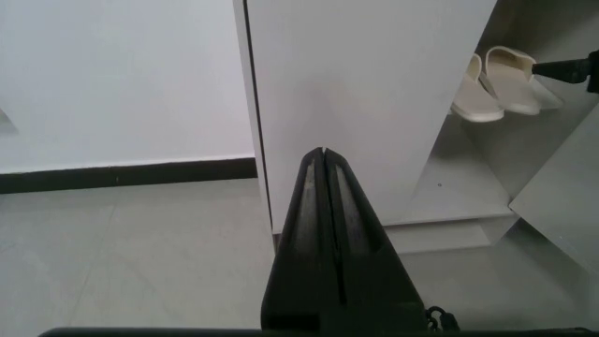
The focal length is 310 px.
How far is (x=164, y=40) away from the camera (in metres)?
0.507

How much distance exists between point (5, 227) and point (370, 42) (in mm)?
839

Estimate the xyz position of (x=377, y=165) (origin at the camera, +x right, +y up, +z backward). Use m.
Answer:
(0.106, 0.008, -0.406)

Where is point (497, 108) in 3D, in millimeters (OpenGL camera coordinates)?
(267, 84, -402)

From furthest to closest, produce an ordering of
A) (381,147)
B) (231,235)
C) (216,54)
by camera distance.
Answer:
(231,235) → (216,54) → (381,147)

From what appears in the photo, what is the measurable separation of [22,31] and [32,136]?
0.228 meters

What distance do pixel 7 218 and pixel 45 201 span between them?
0.253ft

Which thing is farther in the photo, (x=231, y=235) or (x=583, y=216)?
(x=231, y=235)

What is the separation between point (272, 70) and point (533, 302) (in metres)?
0.646

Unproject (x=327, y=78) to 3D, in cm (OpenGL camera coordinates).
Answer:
(2.9, 9.3, -30.5)

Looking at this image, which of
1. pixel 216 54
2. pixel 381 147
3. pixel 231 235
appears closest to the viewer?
pixel 381 147

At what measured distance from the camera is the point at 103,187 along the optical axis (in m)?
0.718

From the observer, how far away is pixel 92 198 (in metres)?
0.703

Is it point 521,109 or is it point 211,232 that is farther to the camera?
point 211,232

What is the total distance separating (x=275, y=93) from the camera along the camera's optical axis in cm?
31.1

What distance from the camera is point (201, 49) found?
52.1cm

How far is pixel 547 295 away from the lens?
57.5 centimetres

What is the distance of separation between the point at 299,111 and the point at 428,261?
464mm

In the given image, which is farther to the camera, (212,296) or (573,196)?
(212,296)

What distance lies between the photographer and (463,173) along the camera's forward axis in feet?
1.933

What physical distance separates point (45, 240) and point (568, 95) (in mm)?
983

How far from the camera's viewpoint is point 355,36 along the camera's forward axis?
27.6 cm

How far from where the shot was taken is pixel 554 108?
0.432 meters
